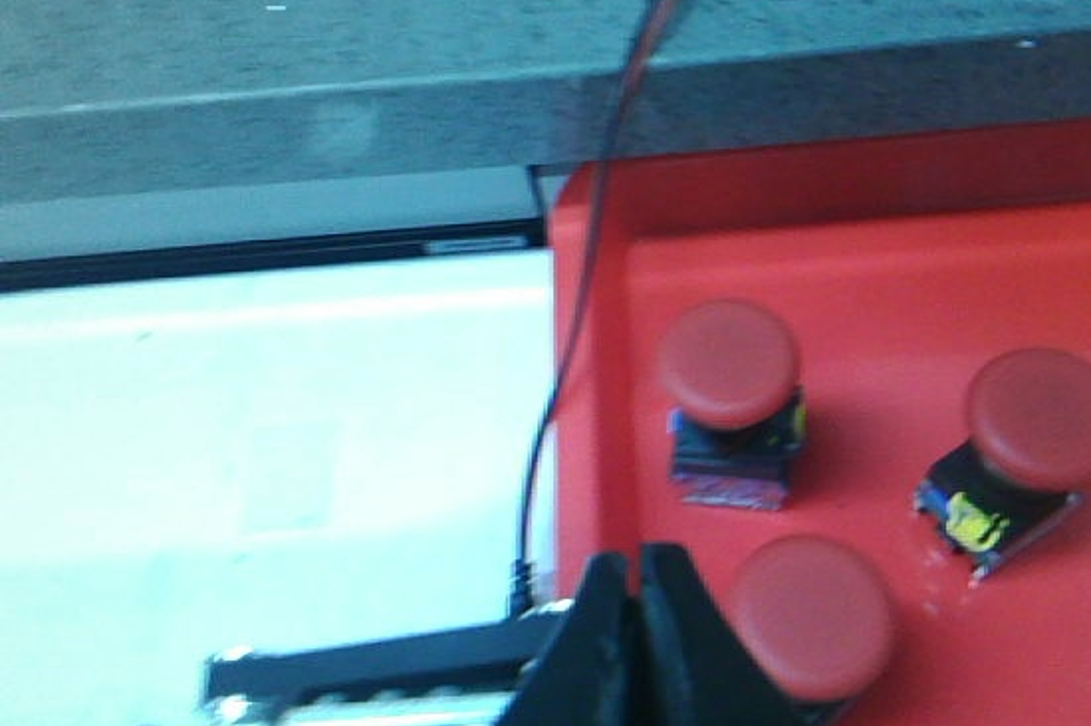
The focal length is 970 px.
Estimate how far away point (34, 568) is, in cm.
32.8
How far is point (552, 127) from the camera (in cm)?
30.9
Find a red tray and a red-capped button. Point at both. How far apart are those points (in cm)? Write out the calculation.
Red tray: at (1074, 705), depth ≈ 27.5 cm
Red-capped button: at (1046, 417), depth ≈ 23.8 cm
Difference in the image plane ≈ 8.6 cm
Depth difference = 27.5 - 23.8 = 3.7 cm
Straight-line distance = sqrt(difference in the image plane^2 + depth difference^2) = sqrt(8.6^2 + 3.7^2) = 9.4 cm
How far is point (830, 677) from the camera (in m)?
0.213
